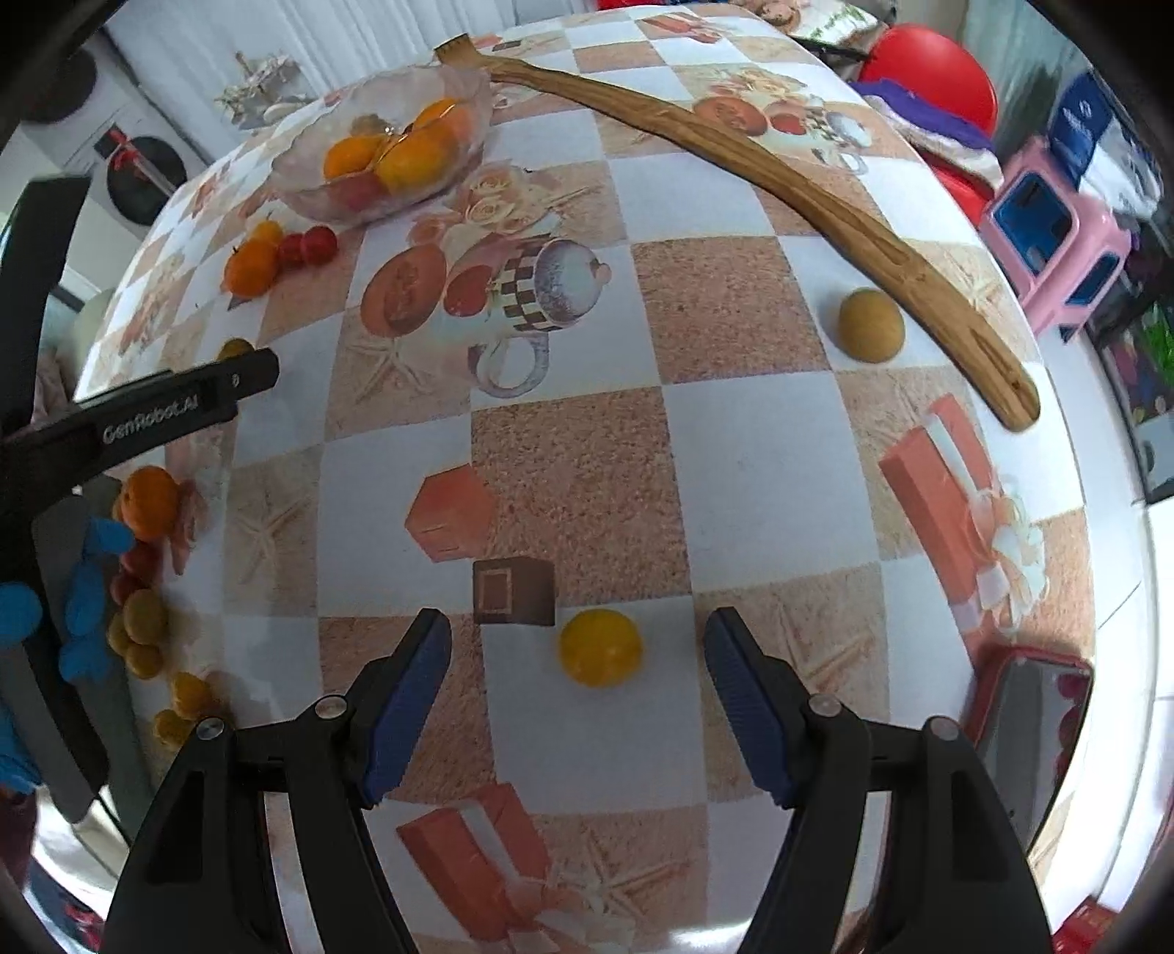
If the yellow fruit at x=601, y=650 got shoved away from the long wooden scratcher, would it move to the right from the camera's view? No.
Exchanging the yellow fruit at x=601, y=650 with the long wooden scratcher, does the long wooden scratcher travel toward the image's right or left side? Left.
Which arrow key, left or right, moves a cursor on this image from the red fruit at x=320, y=243 toward the yellowish fruit at x=870, y=332? Right.
If you cropped inward from the left edge of this photo, which would be cut off first, the yellowish fruit at x=870, y=332 or the red fruit at x=320, y=243? The red fruit.
Ranked by vertical place in the image, with rank 1 nearest the top edge, which of the yellow fruit at x=601, y=650 or the long wooden scratcher has the higher-numbered rank? The yellow fruit.
For an observer way out past the yellowish fruit at x=870, y=332 and the red fruit at x=320, y=243, facing the camera, which would be the background object, the red fruit at x=320, y=243 or the yellowish fruit at x=870, y=332? The yellowish fruit.
